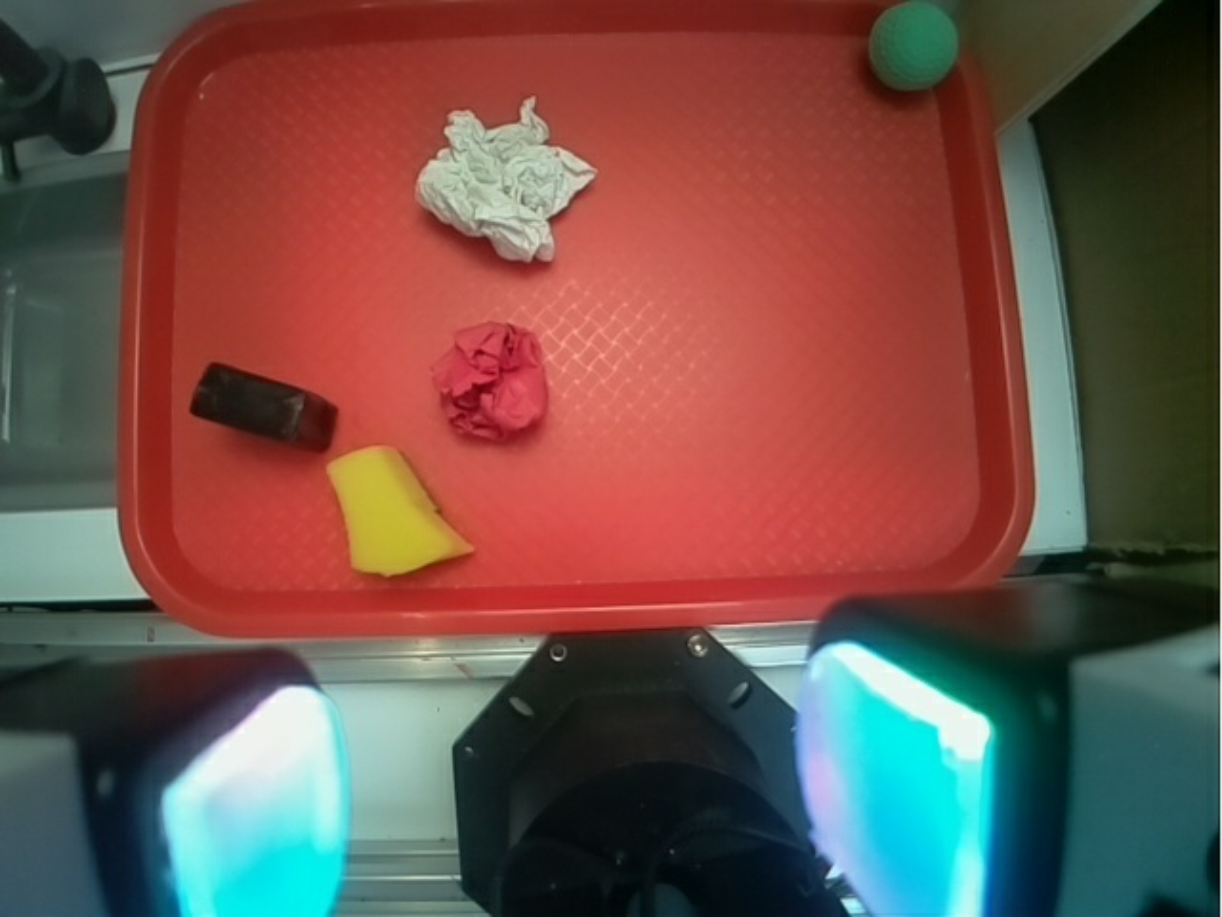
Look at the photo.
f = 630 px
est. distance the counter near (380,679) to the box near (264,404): 5.1 in
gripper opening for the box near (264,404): 0.8 in
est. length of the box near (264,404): 2.2 in
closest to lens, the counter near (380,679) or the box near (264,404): The box
